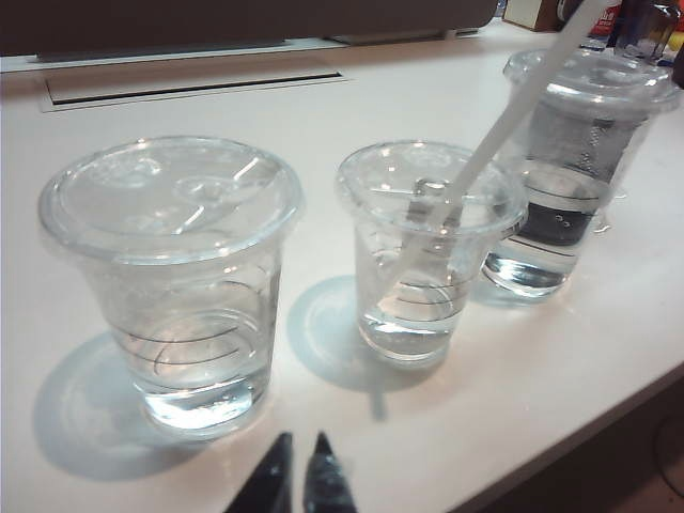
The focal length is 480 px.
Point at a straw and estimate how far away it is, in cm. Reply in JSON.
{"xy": [585, 16], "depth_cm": 15.4}
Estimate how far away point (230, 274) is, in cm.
17.4
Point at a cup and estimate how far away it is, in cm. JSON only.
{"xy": [174, 224], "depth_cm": 17.7}
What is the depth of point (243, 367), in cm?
22.1
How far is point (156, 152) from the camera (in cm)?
20.8
